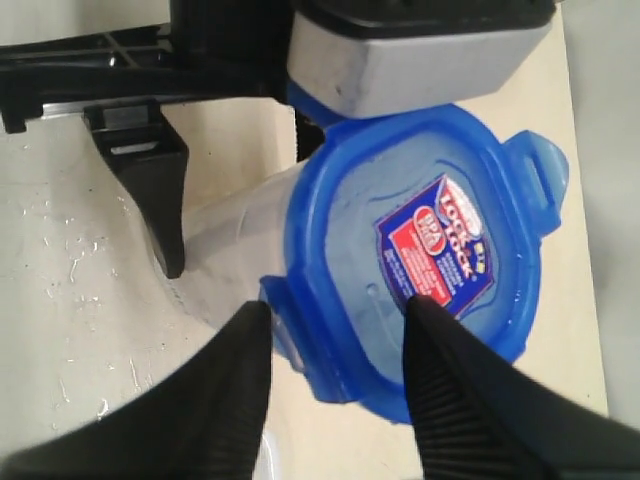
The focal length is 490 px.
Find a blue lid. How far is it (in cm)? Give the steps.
Location: (412, 204)
Edges: (364, 405), (459, 108)
Size in pixels = √((459 − 364)² + (405 − 108)²) = 312 px
Real size ≈ 7.9 cm
Depth = focal length × real size / size in pixels = 490 × 7.9 / 312 = 12.4 cm
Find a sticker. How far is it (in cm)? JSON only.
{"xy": [432, 245], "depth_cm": 12.9}
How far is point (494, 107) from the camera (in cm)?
33.1
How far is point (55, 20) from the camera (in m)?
0.214
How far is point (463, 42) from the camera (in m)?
0.102
